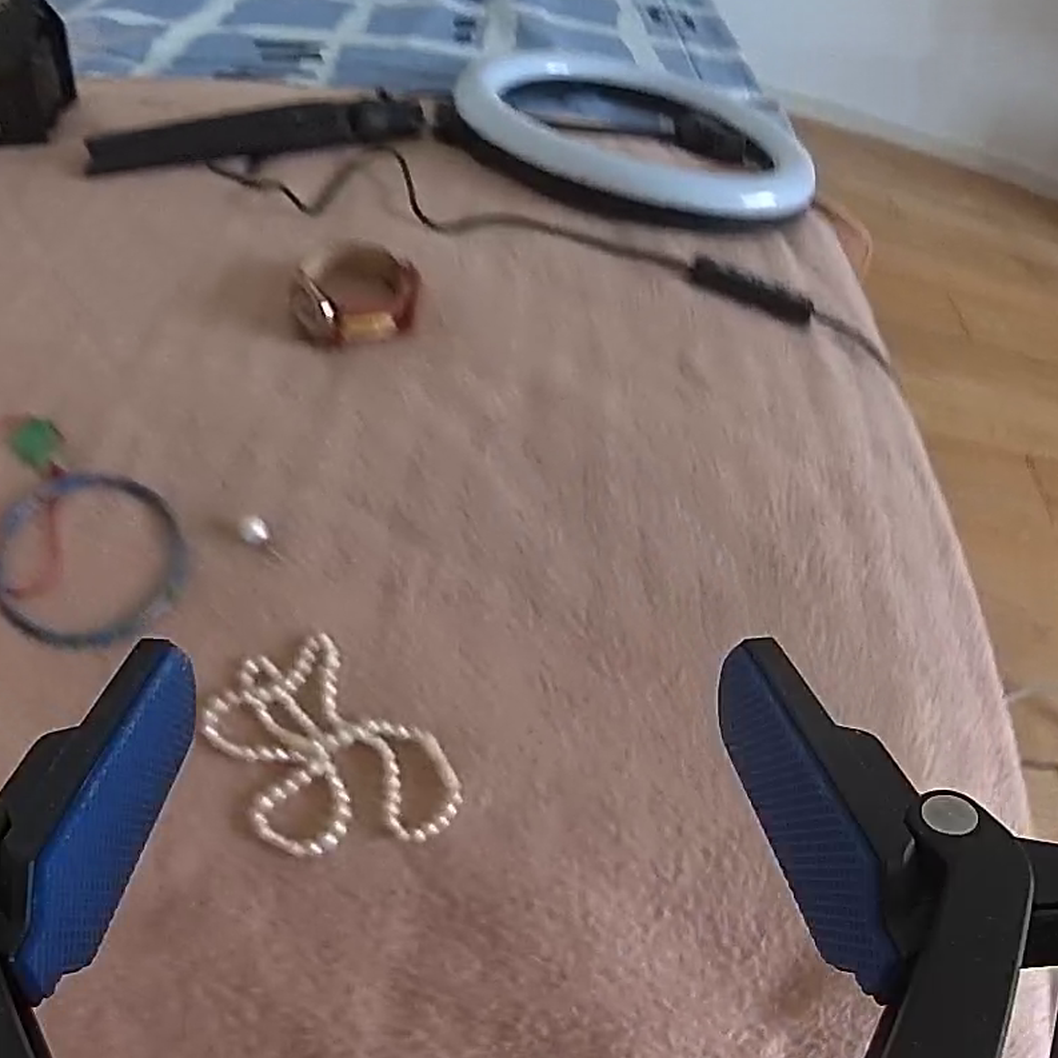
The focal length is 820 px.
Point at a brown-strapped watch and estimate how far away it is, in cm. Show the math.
Position in the image: (351, 291)
Opposite edges: (291, 294), (418, 294)
Size in pixels = 418 - 291 = 127 px
True size: about 5.6 cm
Distance = focal length * true size / size in pixels = 820 * 5.6 / 127 = 36.2 cm
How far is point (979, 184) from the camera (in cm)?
145.6
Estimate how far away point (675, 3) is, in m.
0.920
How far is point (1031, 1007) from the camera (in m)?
0.165
